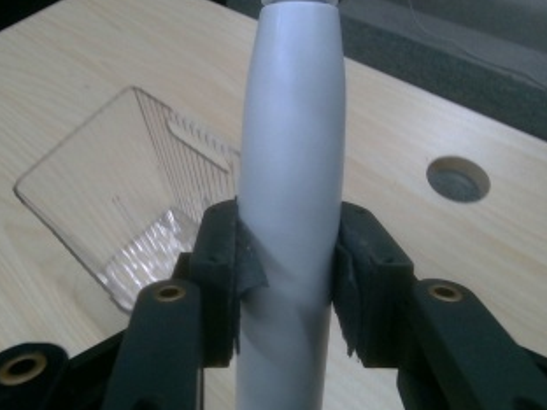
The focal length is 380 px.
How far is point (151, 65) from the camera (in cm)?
42.6
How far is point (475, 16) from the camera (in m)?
1.389
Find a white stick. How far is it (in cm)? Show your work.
Position in the image: (293, 113)
Opposite edges: (238, 205), (338, 211)
Apparent span = sqrt((338 - 238)^2 + (211 - 205)^2) = 100 px
Physical span: about 2.3 cm
Depth = focal length * physical span / apparent span = 380 * 2.3 / 100 = 8.7 cm
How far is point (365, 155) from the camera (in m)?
0.337
